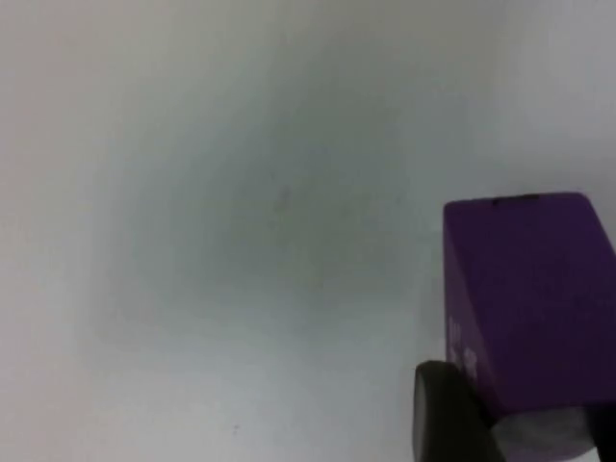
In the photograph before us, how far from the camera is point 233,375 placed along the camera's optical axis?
151 millimetres

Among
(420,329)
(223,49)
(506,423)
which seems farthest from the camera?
(420,329)

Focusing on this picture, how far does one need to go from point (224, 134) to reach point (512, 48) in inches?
2.78

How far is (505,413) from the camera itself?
0.086m

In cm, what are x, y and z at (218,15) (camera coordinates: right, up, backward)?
(-1.9, 5.1, -13.1)

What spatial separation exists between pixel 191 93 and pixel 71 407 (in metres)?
0.083

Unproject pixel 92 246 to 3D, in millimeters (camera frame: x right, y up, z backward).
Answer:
(-51, 0, -140)

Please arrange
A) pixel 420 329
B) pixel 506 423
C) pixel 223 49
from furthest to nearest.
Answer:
1. pixel 420 329
2. pixel 223 49
3. pixel 506 423

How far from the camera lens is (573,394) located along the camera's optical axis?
0.288 feet

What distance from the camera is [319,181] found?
142 mm

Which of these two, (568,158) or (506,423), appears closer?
(506,423)

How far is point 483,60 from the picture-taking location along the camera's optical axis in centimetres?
14.0

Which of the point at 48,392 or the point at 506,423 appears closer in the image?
the point at 506,423

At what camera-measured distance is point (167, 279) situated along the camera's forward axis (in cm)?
14.4

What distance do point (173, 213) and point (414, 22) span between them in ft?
0.234

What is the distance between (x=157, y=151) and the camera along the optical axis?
136 millimetres

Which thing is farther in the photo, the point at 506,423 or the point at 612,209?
the point at 612,209

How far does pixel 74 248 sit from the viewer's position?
140 millimetres

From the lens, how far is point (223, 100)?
0.444ft

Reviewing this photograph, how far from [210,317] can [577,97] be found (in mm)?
105

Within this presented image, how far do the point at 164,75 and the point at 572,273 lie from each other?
0.308 ft

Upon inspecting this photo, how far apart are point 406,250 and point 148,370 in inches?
2.82

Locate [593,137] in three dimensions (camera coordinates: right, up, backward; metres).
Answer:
(0.071, 0.028, -0.147)
